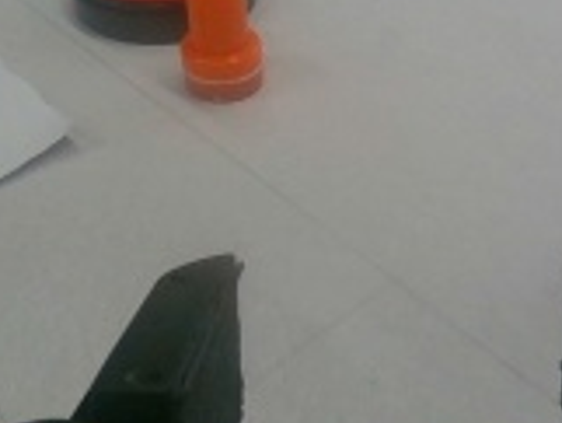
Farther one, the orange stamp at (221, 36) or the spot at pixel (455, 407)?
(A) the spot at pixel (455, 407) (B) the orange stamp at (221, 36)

B

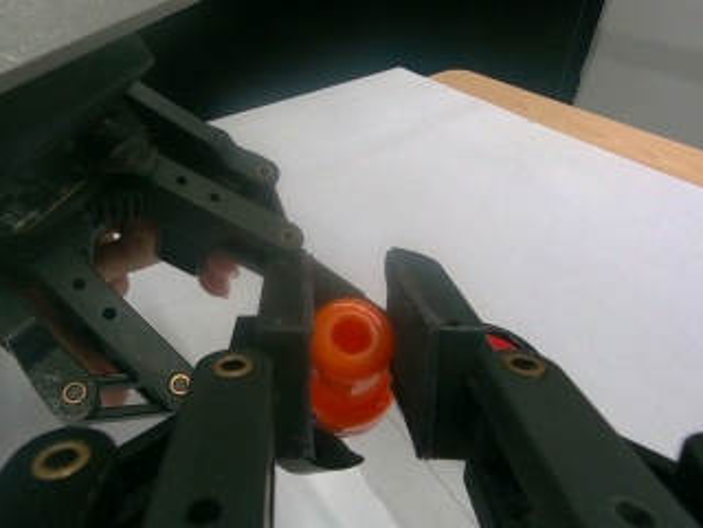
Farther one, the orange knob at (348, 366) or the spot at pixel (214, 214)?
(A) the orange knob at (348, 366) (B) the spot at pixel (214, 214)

B

